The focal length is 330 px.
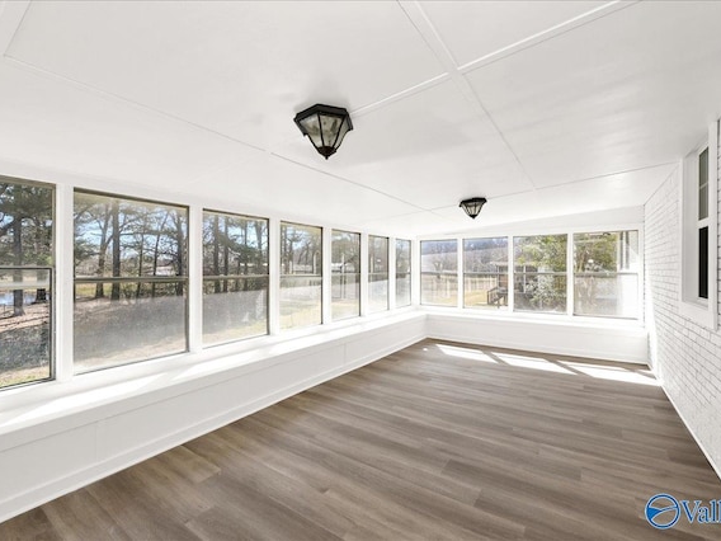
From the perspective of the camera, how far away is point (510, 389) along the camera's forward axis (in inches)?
161

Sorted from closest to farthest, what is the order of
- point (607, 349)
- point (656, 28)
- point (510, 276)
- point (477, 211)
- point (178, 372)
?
1. point (656, 28)
2. point (178, 372)
3. point (477, 211)
4. point (607, 349)
5. point (510, 276)

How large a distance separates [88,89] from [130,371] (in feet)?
7.98

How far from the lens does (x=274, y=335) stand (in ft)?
14.6

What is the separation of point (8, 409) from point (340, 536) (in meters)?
2.50

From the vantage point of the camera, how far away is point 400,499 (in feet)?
7.11

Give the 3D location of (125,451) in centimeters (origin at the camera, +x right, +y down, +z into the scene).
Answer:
(-182, 140, 261)

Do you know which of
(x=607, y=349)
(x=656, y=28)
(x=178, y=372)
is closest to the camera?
(x=656, y=28)

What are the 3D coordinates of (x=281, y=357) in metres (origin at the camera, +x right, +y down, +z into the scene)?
(-0.91, 1.01, 3.83)

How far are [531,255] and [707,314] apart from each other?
4.09 m

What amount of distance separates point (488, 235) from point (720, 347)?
4754 millimetres

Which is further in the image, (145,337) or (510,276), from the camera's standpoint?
(510,276)

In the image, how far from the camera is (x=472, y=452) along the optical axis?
270 centimetres

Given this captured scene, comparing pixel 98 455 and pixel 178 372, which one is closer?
pixel 98 455

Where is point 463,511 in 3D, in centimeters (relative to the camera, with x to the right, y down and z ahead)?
(66, 152, 205)

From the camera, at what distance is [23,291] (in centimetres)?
258

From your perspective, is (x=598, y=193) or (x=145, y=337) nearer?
(x=145, y=337)

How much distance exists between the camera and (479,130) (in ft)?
7.42

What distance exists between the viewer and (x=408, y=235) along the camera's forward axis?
24.2 feet

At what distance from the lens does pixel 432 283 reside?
768cm

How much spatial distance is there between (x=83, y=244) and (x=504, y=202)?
15.7 ft

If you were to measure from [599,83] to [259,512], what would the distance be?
3.21m

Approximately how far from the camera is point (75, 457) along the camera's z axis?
2.38 metres
